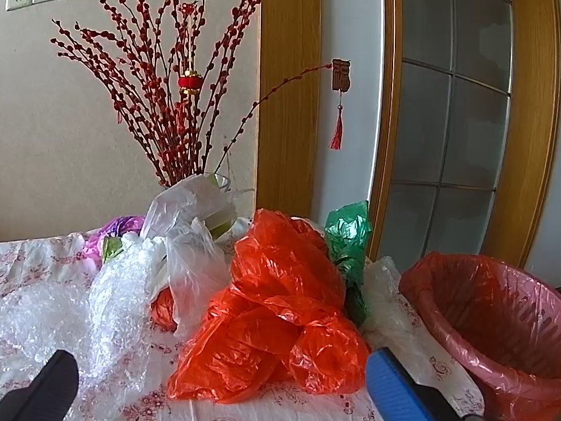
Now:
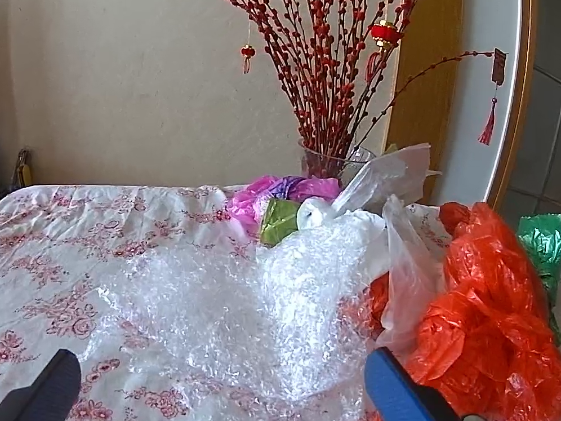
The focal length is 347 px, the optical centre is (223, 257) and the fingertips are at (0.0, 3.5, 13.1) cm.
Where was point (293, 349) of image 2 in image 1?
[100, 343]
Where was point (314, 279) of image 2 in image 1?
[116, 294]
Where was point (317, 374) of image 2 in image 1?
[115, 360]
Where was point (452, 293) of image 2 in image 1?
[227, 288]
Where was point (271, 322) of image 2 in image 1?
[91, 327]
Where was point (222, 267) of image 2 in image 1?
[66, 295]
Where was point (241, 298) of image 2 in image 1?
[75, 315]
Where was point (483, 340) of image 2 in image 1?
[253, 321]
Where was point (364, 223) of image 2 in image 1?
[155, 246]
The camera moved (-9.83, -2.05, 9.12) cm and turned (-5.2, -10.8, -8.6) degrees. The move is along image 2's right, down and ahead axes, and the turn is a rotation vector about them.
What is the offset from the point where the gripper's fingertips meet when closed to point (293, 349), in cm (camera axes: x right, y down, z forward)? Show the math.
Match in image 1: (100, 343)
Lens distortion: too large to triangulate
Depth by eye ≈ 20.4 cm
Right of the camera ≈ 4.2 cm
Down from the camera ≈ 5.6 cm
From the fingertips = (right, down, depth) - fingertips = (4.2, 5.6, 20.4) - (0.0, 3.5, 13.1) = (4.2, 2.1, 7.3) cm
Is that point where the fingertips would close? no
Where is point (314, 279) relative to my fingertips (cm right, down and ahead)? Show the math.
Match in image 1: (116, 294)
Lens distortion: small
With the camera's turn undone = (116, 294) rotated by (5.2, 10.8, 8.6) degrees = (183, 251)
Disparity in x = 183 - 314 = -131 px
Pixels from centre = 183 - 223 = -40 px
Depth = (focal length * move right - pixels from centre * move ahead) / disparity = (347 * (-9.83) - (-40) * 9.12) / (-131) = (-3411.01 - (-364.8)) / (-131) = -3046.21 / (-131) = 23.3 cm
Right of the camera = (x - centre x) * depth / focal length = (314 - 223) * 23.3 / 347 = 6.1 cm
Down from the camera = (y - centre y) * depth / focal length = (279 - 257) * 23.3 / 347 = 1.5 cm
From the fingertips = (right, down, depth) - fingertips = (6.1, 1.5, 23.3) - (0.0, 3.5, 13.1) = (6.1, -2.0, 10.2) cm
Is that point where the fingertips would close? no
